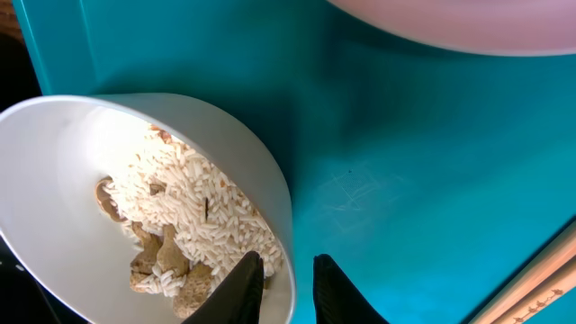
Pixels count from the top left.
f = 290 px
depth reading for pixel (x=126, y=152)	129 mm
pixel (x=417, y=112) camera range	103 mm
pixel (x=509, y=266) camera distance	123 mm
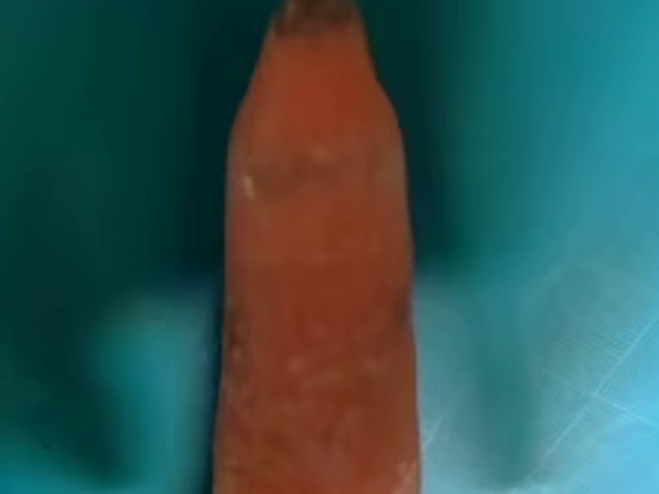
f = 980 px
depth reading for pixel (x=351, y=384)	83 mm
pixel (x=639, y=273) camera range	97 mm
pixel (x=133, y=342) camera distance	101 mm
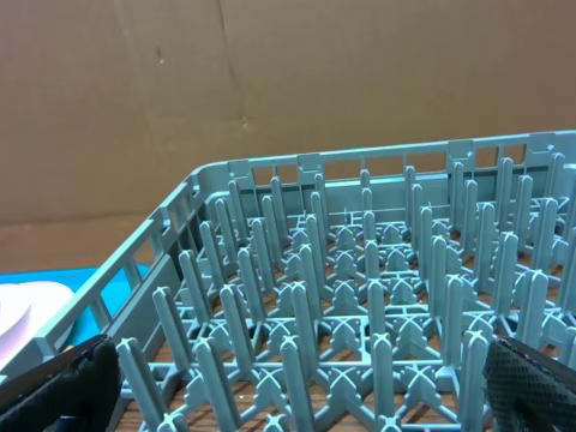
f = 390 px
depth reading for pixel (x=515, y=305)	317 mm
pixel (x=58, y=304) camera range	402 mm
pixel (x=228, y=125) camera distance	592 mm
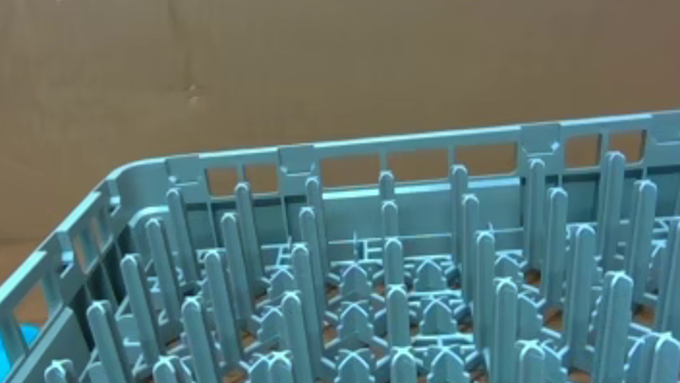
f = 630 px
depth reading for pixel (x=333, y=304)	455 mm
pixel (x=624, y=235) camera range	475 mm
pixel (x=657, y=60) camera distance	578 mm
